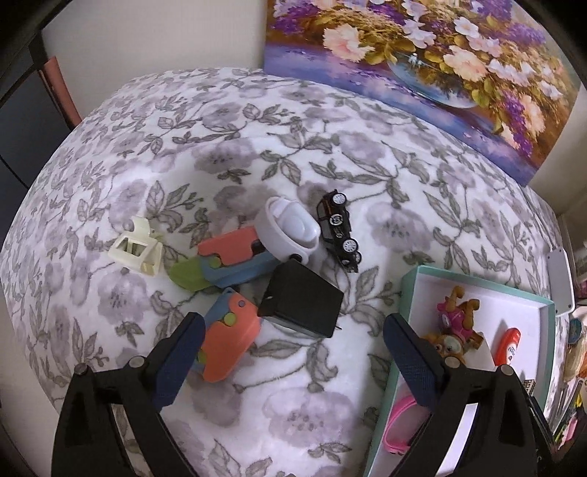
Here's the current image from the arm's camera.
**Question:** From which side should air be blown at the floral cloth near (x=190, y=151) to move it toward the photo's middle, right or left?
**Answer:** left

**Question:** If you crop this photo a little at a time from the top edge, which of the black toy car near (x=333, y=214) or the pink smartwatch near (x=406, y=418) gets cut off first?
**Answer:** the black toy car

